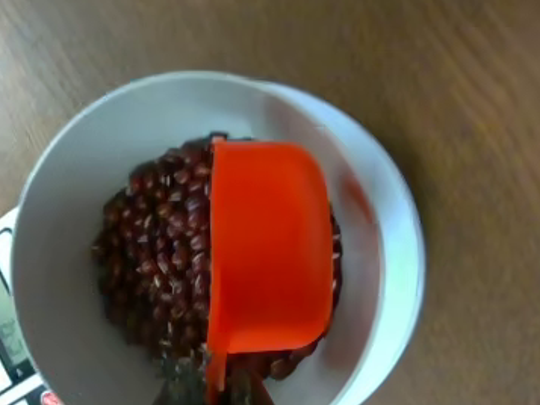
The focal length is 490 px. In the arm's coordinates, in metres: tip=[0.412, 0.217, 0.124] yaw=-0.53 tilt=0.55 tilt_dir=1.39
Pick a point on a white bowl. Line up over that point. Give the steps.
White bowl: at (58, 183)
Going straight down, the gripper lands at: (284, 305)
Gap right in the picture ~ -0.073 m
Gap up in the picture ~ 0.049 m
Picture right, in the arm's axes = (cos(yaw), sin(yaw)) = (cos(-0.53), sin(-0.53)) = (0.863, -0.506)
Picture up, in the arm's axes = (-sin(yaw), cos(yaw)) = (0.506, 0.863)
Move = gap right * picture right + gap up * picture up = -0.073 * (0.863, -0.506) + 0.049 * (0.506, 0.863) = (-0.038, 0.079) m
New position = tip + move = (0.412, 0.217) + (-0.038, 0.079) = (0.374, 0.296) m
Distance to move = sqrt((-0.038)**2 + 0.079**2) = 0.088 m
Lined up already (within 0.02 m)? 0.088 >= 0.02, so no
